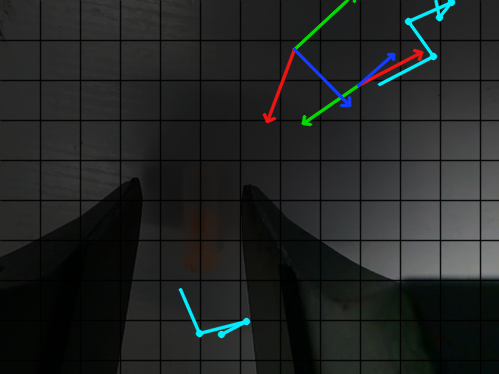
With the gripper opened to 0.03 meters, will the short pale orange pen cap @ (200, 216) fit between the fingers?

Yes

